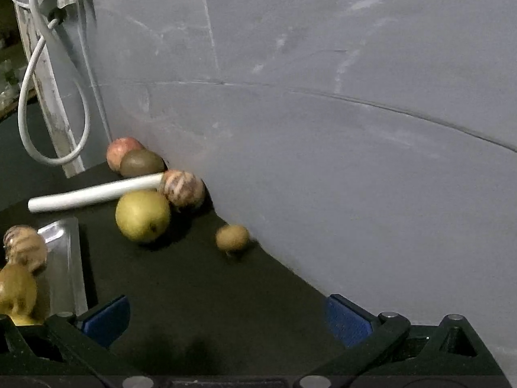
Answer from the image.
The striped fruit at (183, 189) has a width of 5 centimeters.
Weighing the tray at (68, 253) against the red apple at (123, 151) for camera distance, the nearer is the tray.
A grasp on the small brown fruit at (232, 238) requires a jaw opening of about 3 centimeters.
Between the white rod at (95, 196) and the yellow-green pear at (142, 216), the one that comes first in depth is the yellow-green pear.
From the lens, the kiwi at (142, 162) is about 39 centimeters away.
